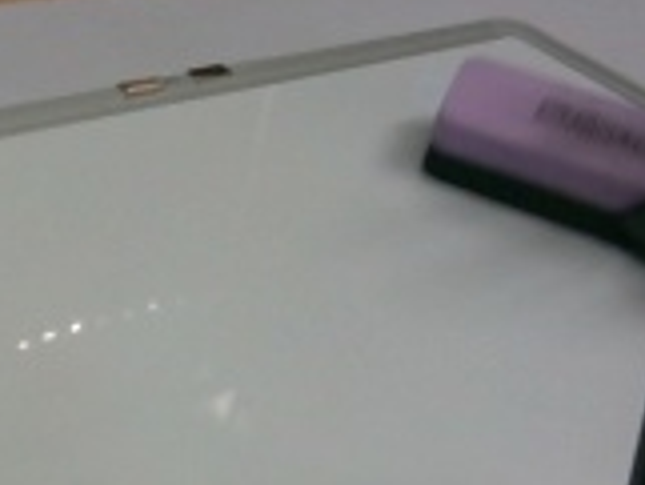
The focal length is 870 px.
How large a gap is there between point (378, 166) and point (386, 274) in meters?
0.067

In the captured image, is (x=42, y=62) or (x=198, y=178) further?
(x=42, y=62)

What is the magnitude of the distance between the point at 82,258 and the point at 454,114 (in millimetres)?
152

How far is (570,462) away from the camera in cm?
24.4

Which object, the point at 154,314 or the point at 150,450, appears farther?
the point at 154,314

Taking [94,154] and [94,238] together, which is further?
[94,154]

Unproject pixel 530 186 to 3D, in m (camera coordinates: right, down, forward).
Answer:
(0.074, -0.019, 0.343)

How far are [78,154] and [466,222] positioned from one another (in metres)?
0.141

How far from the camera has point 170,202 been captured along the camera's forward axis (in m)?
0.293

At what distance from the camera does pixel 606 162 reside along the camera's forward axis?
1.086 feet

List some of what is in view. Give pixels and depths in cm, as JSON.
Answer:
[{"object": "eraser", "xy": [574, 138], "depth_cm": 33.5}]

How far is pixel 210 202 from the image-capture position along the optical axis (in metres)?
0.299

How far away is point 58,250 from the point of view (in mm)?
258

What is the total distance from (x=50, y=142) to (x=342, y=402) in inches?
5.73

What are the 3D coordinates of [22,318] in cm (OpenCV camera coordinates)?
(-8.4, 2.1, 23.2)

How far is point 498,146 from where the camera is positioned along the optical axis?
33.6 centimetres

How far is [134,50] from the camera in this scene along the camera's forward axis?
39.3cm

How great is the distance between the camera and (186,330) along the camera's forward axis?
0.245 m
